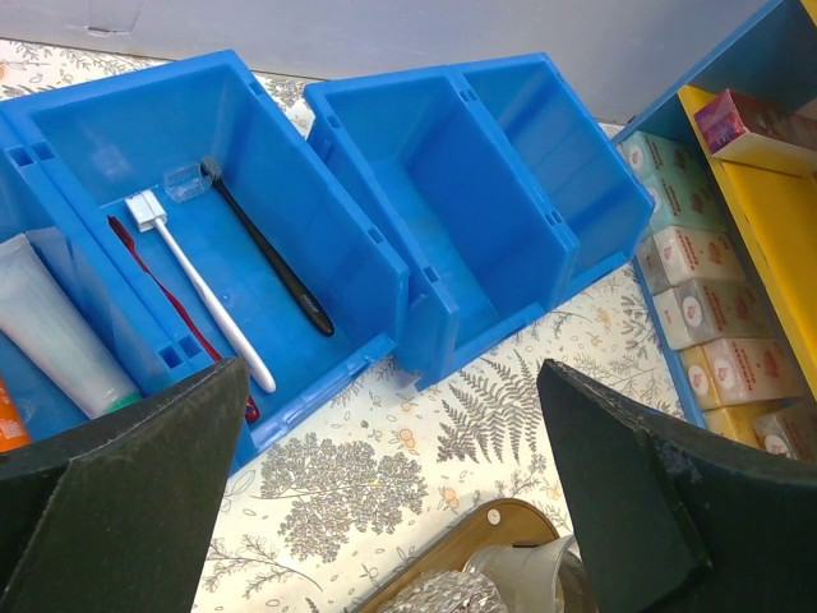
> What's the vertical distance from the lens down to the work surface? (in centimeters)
37.7
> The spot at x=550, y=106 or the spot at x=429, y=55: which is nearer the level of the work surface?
spot at x=429, y=55
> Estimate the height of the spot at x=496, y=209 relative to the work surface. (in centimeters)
7.6
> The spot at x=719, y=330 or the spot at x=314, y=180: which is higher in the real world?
spot at x=314, y=180
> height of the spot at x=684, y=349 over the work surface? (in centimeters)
2.3
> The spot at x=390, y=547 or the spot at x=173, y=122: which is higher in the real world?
spot at x=173, y=122
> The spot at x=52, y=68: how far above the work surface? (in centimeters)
0.0
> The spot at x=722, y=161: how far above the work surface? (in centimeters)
14.5
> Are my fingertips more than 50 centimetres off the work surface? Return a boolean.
False.
